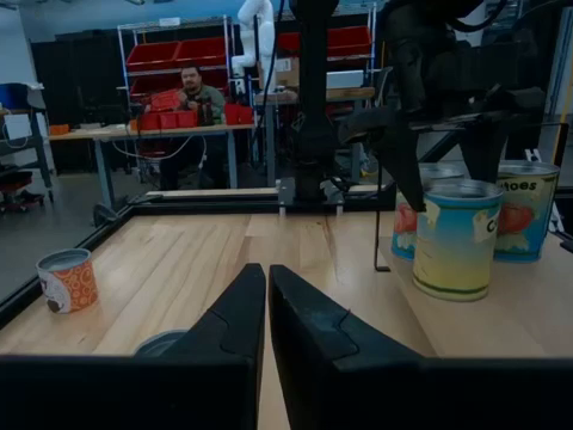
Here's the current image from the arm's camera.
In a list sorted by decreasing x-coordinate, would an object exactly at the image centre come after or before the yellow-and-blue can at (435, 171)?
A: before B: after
B
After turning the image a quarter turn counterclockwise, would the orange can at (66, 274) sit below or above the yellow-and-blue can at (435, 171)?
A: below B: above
A
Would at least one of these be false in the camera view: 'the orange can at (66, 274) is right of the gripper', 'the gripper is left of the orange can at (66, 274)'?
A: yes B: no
A
